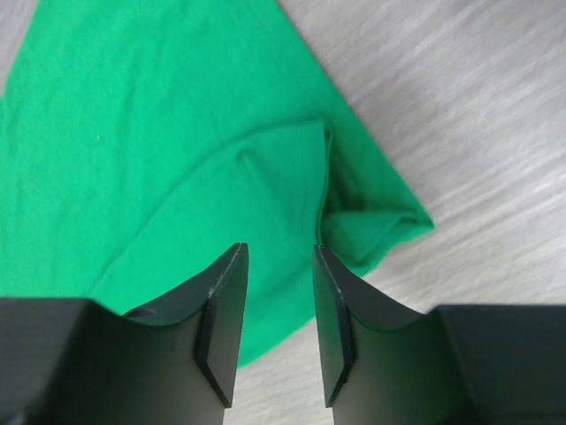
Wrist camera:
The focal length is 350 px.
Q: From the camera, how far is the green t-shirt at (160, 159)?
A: It's 249 millimetres away.
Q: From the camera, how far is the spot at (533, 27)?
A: It's 154 millimetres away.
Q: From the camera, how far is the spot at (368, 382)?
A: It's 62 millimetres away.
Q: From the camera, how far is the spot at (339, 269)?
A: It's 114 millimetres away.
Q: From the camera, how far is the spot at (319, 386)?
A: It's 240 millimetres away.
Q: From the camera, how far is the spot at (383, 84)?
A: It's 183 millimetres away.
